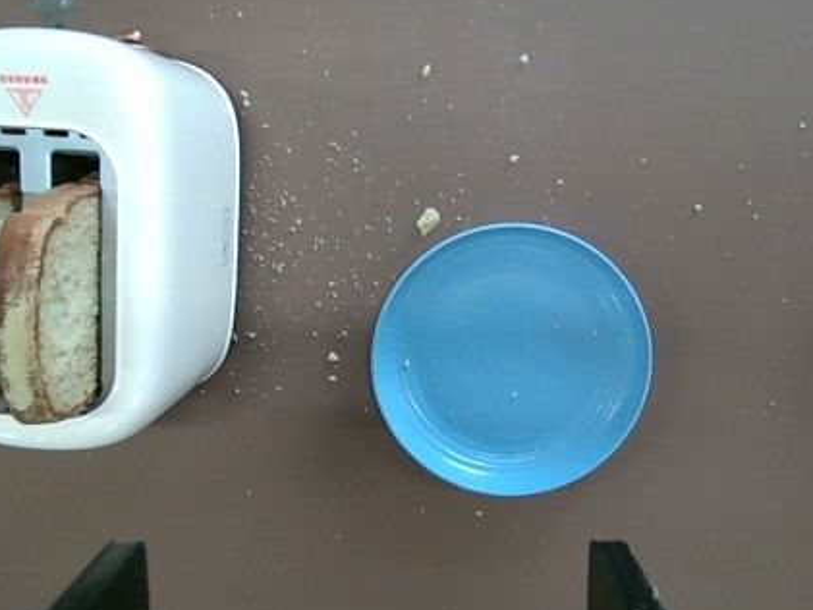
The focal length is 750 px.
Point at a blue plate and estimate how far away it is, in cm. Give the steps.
Position in the image: (512, 342)
Edge pixels: (373, 360), (651, 360)
Span in pixels = 651 - 373 = 278 px
Physical span ≈ 19.6 cm
Depth = focal length * physical span / span in pixels = 750 * 19.6 / 278 = 52.9 cm
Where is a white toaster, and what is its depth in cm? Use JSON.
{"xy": [31, 107], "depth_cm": 36.8}
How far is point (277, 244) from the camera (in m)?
0.54
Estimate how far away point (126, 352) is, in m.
0.39
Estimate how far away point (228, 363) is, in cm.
55.2
